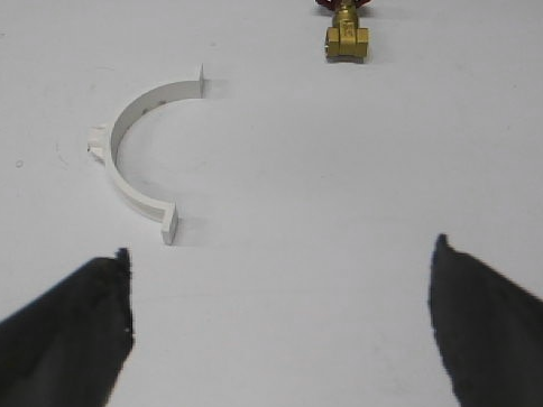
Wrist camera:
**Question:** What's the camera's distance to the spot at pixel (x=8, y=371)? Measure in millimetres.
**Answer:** Its depth is about 75 mm.

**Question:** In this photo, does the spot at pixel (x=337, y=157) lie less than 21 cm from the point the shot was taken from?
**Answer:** no

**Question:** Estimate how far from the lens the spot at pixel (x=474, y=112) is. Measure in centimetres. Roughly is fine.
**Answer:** Roughly 44 cm from the viewpoint.

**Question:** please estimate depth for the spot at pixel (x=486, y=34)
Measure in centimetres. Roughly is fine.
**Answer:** Looks like 49 cm.

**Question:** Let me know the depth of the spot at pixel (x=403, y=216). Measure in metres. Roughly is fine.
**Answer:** Estimated at 0.39 m.

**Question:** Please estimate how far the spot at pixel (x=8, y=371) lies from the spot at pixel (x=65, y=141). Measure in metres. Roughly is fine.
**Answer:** Around 0.37 m, point to point.

